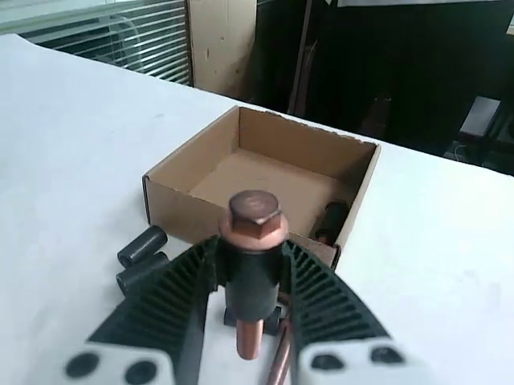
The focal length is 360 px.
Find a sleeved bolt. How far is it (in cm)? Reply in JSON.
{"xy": [254, 215], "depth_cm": 11.1}
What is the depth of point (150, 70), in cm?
101.2
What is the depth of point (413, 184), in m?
0.404
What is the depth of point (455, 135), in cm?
87.8
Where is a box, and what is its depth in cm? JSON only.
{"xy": [173, 200], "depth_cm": 26.6}
